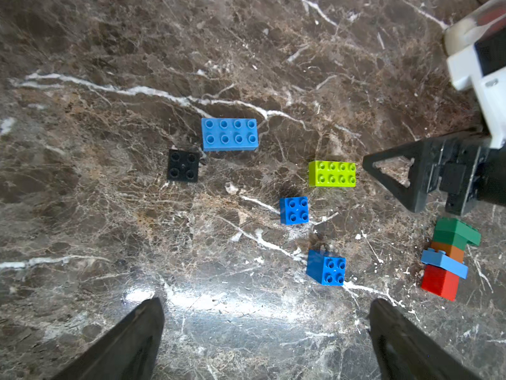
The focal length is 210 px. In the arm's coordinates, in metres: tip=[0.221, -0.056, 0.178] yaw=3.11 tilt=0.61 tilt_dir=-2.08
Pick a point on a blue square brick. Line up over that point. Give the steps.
Blue square brick: at (294, 206)
Going straight down, the gripper lands at: (219, 243)
Offset right in the image ≈ 0.089 m
Offset up in the image ≈ 0.042 m
Image right, in the arm's axes = (cos(yaw), sin(yaw)) = (cos(3.11), sin(3.11)) = (-1.000, 0.032)
Image up, in the arm's axes = (-sin(yaw), cos(yaw)) = (-0.032, -1.000)
Move = offset right × image right + offset up × image up = 0.089 × (-1.000, 0.032) + 0.042 × (-0.032, -1.000) = (-0.090, -0.039) m
New position = tip + move = (0.221, -0.056) + (-0.090, -0.039) = (0.131, -0.095) m
Distance to move = √((-0.090)² + (-0.039)²) = 0.098 m
Lined up already (within 0.02 m)? 0.098 ≥ 0.02, so no
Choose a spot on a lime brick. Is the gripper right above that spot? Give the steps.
Lime brick: at (328, 173)
Going straight down, the gripper lands at: (219, 243)
Offset right in the image ≈ 0.139 m
Offset up in the image ≈ 0.083 m
Image right, in the arm's axes = (cos(yaw), sin(yaw)) = (cos(3.11), sin(3.11)) = (-1.000, 0.032)
Image up, in the arm's axes = (-sin(yaw), cos(yaw)) = (-0.032, -1.000)
Move = offset right × image right + offset up × image up = 0.139 × (-1.000, 0.032) + 0.083 × (-0.032, -1.000) = (-0.142, -0.079) m
New position = tip + move = (0.221, -0.056) + (-0.142, -0.079) = (0.079, -0.135) m
Distance to move = √((-0.142)² + (-0.079)²) = 0.162 m
Lined up (within 0.02 m)? 0.162 ≥ 0.02, so no
